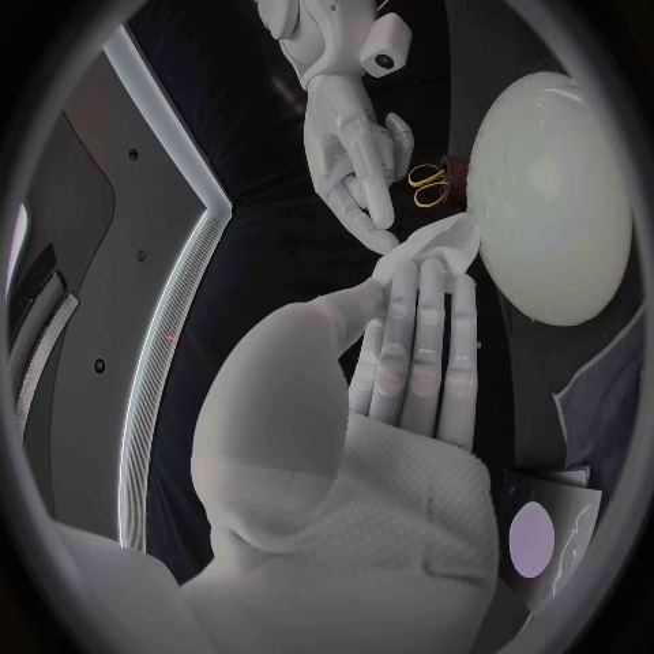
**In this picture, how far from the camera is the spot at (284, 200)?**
115.0 centimetres.

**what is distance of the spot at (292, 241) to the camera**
96.5 centimetres.

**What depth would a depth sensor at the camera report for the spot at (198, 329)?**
103.9 centimetres.

